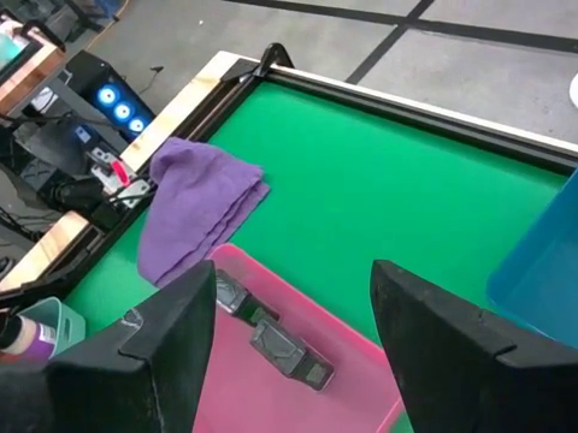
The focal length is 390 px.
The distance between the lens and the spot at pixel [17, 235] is 154.4 cm.
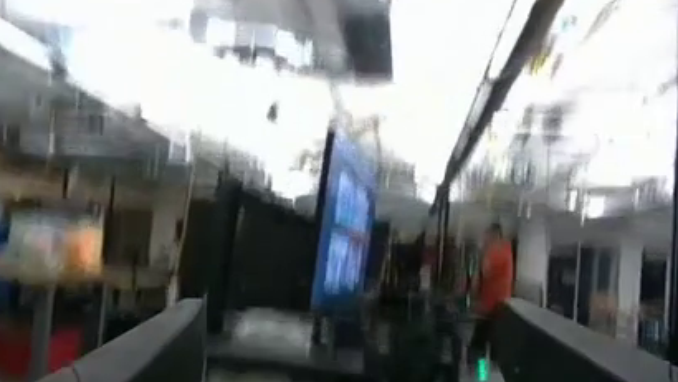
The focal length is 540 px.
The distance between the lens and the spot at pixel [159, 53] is 421.3 cm.
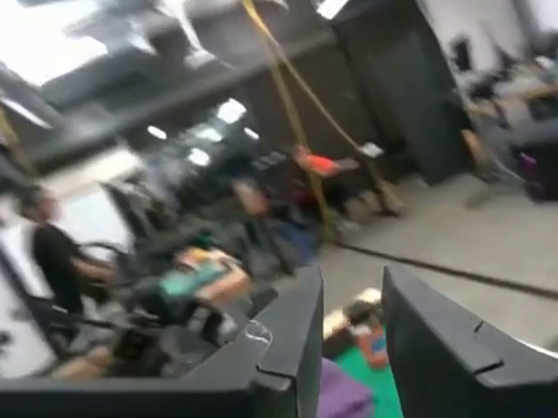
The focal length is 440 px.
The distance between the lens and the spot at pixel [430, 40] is 394.5 cm.
